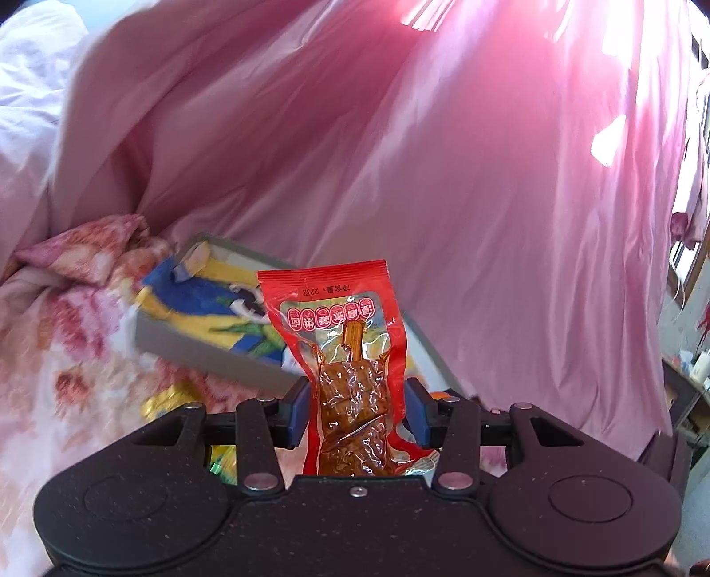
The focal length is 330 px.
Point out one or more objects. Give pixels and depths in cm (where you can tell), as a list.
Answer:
- red snack packet (344, 355): 15.5 cm
- pink floral sheet (58, 355)

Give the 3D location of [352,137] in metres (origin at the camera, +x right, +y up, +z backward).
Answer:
(-0.010, 0.284, -0.512)

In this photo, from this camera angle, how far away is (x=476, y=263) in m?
0.560

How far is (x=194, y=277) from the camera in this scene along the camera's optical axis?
0.366m

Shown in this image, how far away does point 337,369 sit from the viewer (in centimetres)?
15.1

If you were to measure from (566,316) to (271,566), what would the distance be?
2.207 feet

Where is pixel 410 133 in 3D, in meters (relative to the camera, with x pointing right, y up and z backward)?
(0.072, 0.238, -0.413)

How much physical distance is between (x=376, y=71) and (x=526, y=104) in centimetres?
28.4

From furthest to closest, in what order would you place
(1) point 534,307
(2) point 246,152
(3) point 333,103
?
(1) point 534,307, (3) point 333,103, (2) point 246,152

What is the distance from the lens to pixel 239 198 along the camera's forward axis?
1.593ft

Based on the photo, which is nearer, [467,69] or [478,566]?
[478,566]

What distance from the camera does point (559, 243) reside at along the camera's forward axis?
55.8cm

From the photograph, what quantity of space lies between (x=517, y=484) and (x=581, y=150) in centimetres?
68.1

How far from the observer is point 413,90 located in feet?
1.302

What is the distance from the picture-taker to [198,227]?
42.3 cm

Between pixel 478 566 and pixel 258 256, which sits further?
pixel 258 256

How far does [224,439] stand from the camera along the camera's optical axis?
0.297 feet

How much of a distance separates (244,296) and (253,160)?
0.789 ft
